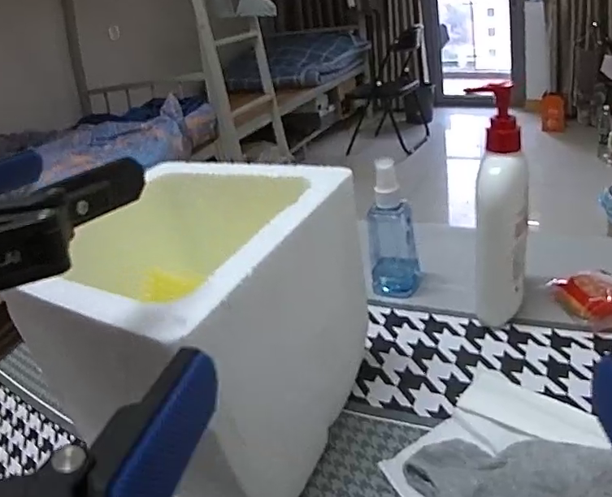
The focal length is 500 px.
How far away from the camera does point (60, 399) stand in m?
0.302

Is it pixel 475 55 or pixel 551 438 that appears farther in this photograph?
pixel 475 55

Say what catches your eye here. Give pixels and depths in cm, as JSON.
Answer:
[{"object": "red packet", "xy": [598, 294], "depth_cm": 36.1}, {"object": "white pump bottle", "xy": [502, 217], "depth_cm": 34.3}, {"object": "grey sock", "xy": [517, 485], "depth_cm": 24.3}, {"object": "blue spray bottle", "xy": [392, 245], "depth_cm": 44.0}, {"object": "white tissue", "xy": [509, 416], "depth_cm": 29.4}]

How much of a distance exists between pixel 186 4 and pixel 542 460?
11.660ft

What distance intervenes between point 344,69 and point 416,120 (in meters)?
0.638

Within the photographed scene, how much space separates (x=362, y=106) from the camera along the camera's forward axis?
3.522m

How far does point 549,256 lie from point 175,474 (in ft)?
1.520

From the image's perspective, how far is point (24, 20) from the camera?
2.084 metres

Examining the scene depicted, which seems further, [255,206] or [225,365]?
[255,206]

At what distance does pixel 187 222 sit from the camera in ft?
1.236

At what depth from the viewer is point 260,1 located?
1939 millimetres

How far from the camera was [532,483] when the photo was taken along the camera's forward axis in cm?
23.8

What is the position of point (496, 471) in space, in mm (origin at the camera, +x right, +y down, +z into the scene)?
(107, 135, 260)

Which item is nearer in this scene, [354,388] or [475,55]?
[354,388]

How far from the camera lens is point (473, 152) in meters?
2.865

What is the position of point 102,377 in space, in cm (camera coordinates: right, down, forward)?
(-10.8, 6.6, 23.7)

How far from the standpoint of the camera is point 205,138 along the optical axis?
210.6cm

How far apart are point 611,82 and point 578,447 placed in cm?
298.1
